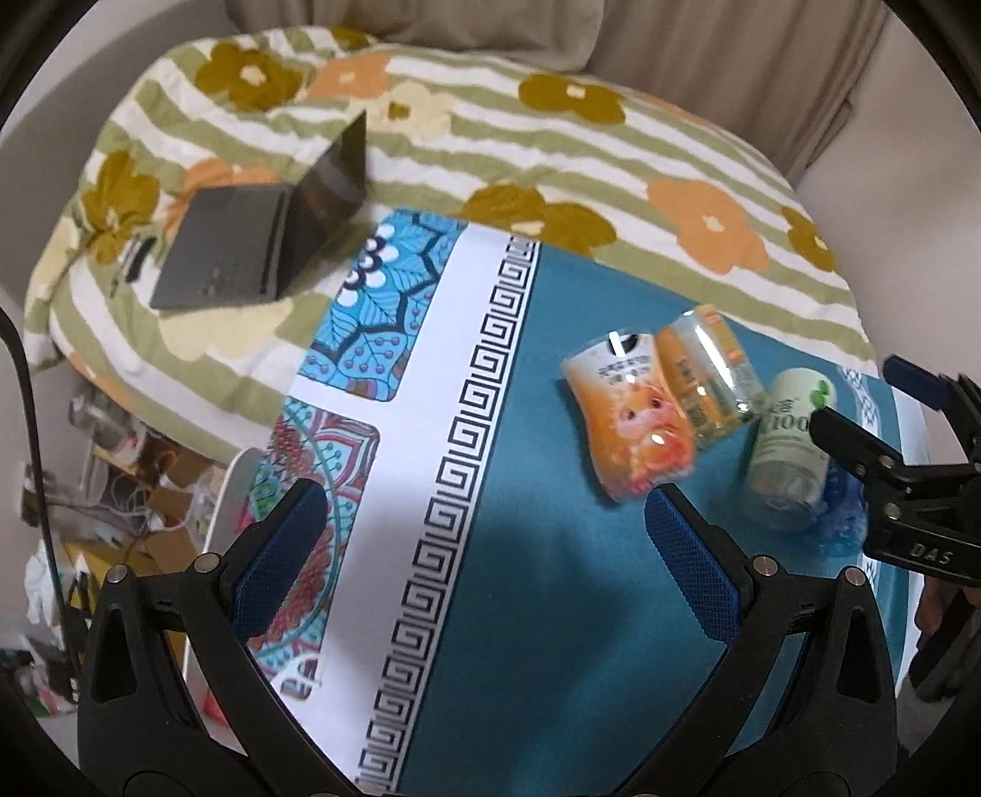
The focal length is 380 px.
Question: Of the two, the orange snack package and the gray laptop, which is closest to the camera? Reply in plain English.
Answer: The closer one is the orange snack package.

